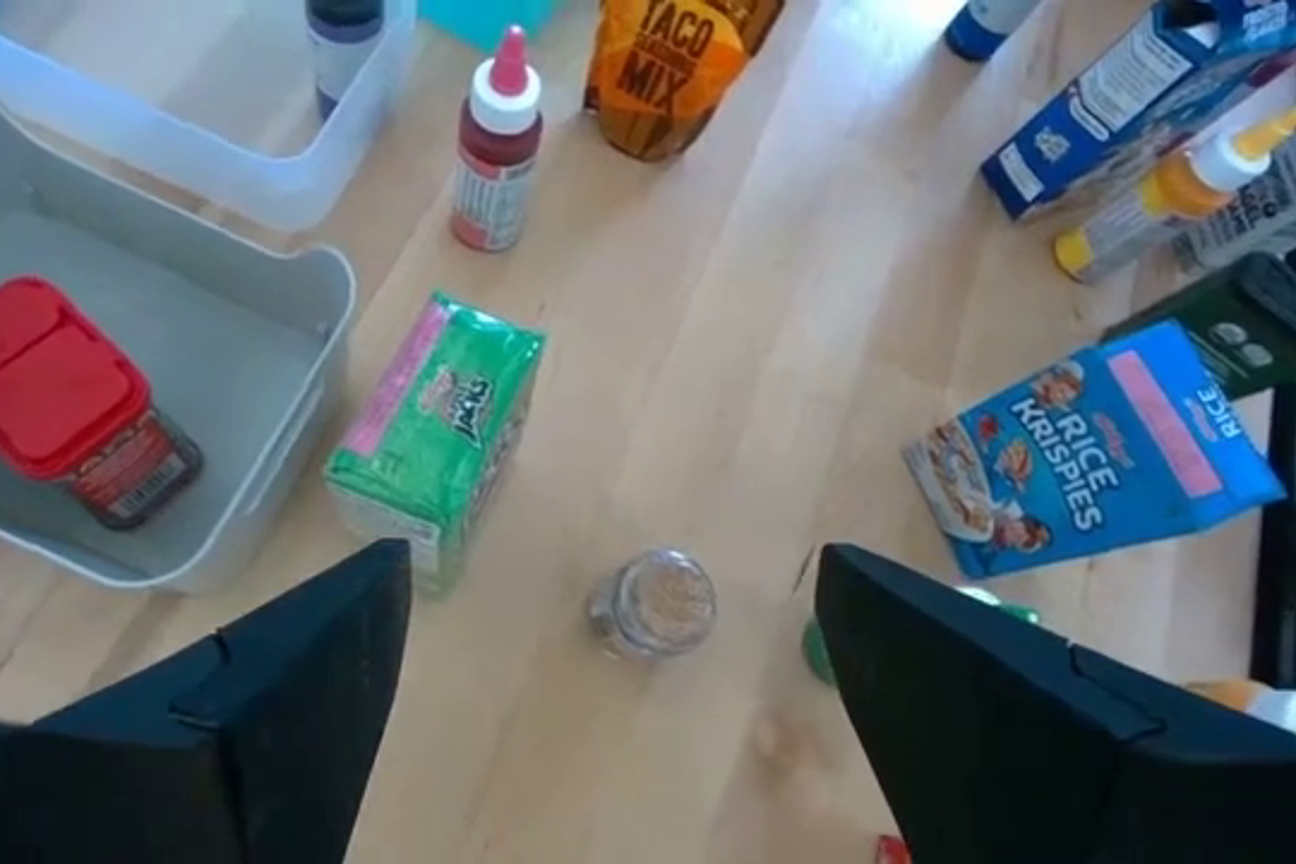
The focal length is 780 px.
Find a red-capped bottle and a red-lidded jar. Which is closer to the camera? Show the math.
Red-capped bottle: pixel (498, 121), depth ~ 30.7 cm
Red-lidded jar: pixel (44, 385), depth ~ 24.8 cm
Depths: 24.8 < 30.7
Closer to the camera: red-lidded jar
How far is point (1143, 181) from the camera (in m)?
0.395
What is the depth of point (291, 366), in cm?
35.1
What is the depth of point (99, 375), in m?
0.252
